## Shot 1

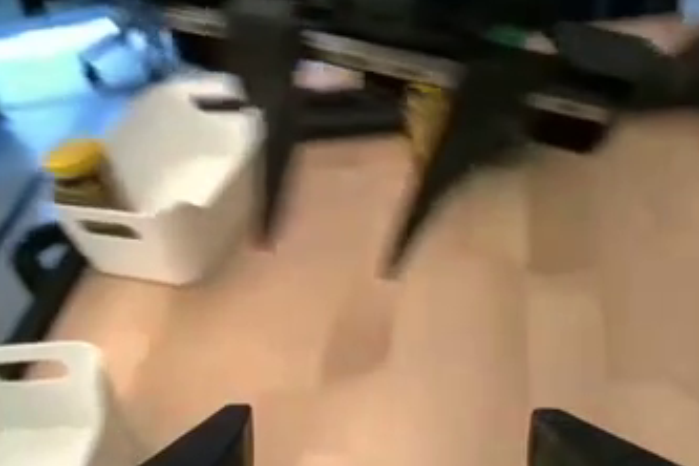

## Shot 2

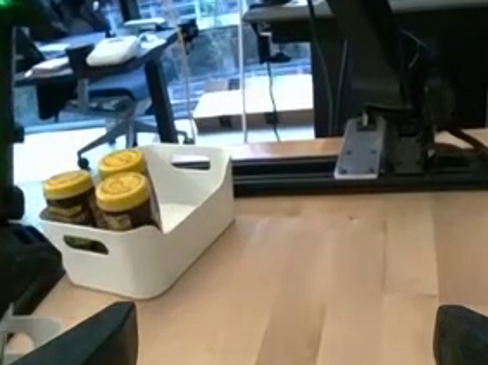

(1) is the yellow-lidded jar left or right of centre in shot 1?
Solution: left
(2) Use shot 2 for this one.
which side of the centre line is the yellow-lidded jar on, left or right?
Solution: left
